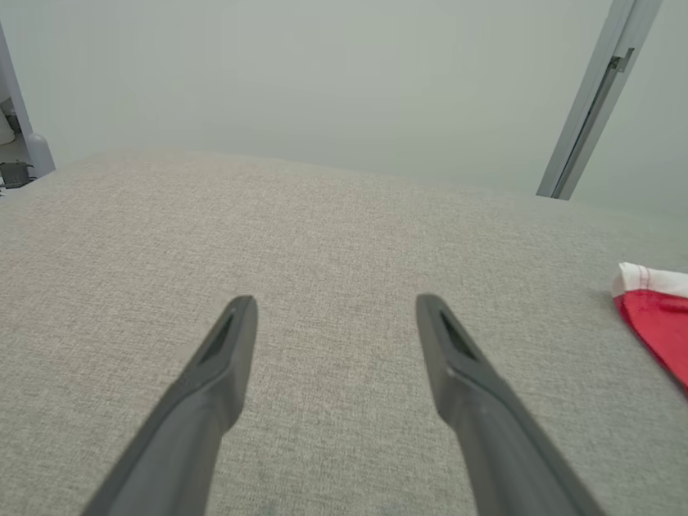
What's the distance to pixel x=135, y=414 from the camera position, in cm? It's 18.3 cm away.
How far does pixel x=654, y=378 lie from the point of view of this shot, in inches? Approximately 8.6 in.
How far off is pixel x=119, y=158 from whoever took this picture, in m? I'd estimate 0.432 m.
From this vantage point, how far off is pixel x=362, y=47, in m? Maybe 0.598 m.
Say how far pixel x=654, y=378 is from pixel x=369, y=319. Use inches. ~6.2 in
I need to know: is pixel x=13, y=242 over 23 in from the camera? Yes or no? no
